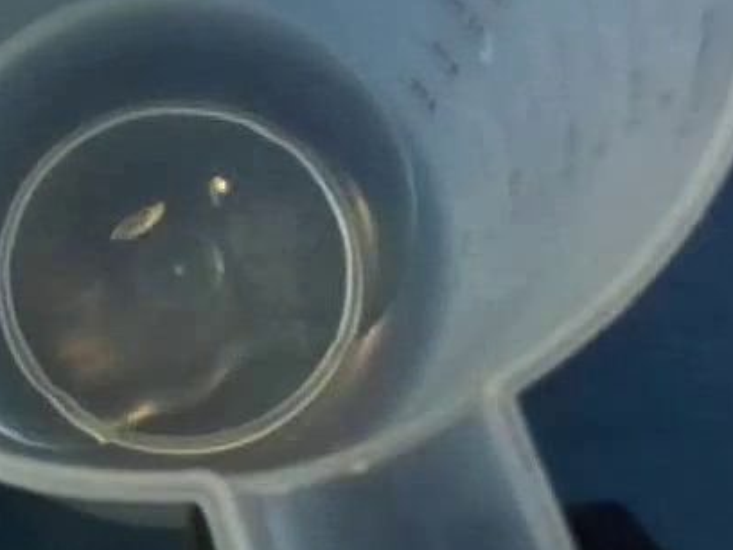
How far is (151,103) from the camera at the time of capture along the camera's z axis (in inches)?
9.83

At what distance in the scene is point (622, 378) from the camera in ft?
0.916

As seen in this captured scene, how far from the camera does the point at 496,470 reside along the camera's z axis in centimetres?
14.4

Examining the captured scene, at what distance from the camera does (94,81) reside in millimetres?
245

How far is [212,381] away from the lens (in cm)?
24.4

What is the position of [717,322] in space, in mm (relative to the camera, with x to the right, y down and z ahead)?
(71, 11, 287)

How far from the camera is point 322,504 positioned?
0.140 m

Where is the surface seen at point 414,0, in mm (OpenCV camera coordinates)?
(7, -44, 222)

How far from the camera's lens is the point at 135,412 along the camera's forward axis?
0.793ft

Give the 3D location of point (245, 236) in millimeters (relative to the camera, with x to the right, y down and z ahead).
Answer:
(-23, -7, 249)

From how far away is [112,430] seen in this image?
0.240 meters

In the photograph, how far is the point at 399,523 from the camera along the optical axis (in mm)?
143
